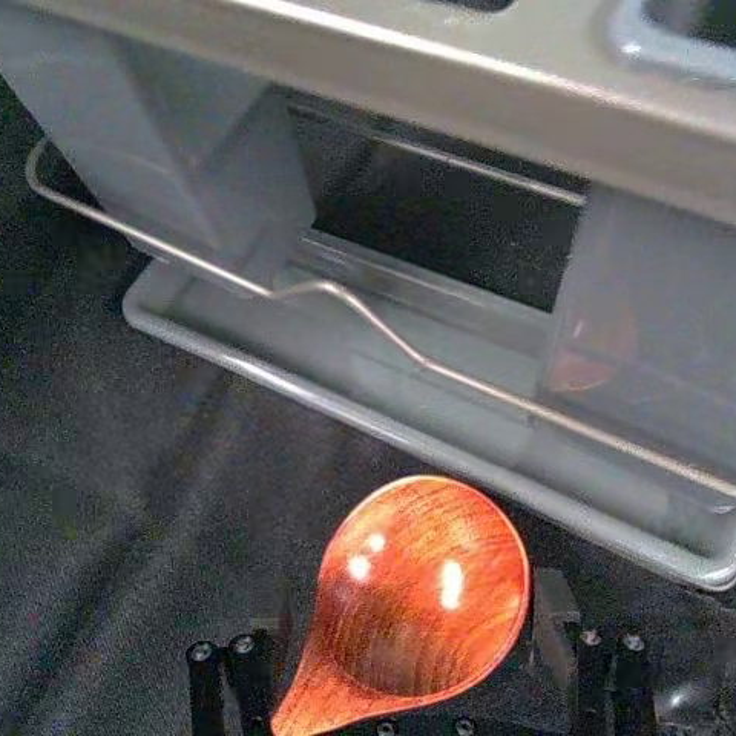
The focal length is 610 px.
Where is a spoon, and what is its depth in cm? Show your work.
Location: (423, 591)
Opposite edges: (318, 593), (507, 652)
Span in pixels = sqrt((507 - 318)**2 + (652 - 593)**2) = 198 px
True span ~ 5.7 cm
Depth = focal length * true span / span in pixels = 610 * 5.7 / 198 = 17.6 cm
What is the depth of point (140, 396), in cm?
23.8
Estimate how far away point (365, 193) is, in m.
0.27
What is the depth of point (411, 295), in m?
0.23
